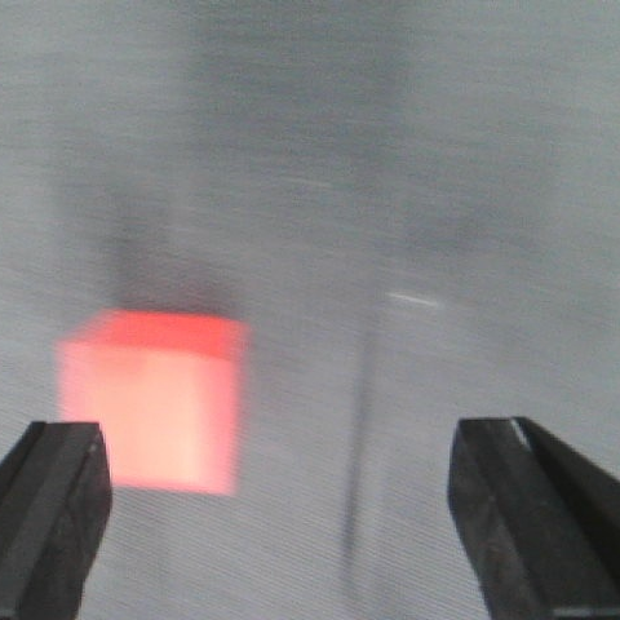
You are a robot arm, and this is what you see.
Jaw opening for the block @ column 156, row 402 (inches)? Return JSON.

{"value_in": 2.1}

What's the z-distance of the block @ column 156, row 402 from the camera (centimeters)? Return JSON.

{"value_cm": 14.4}

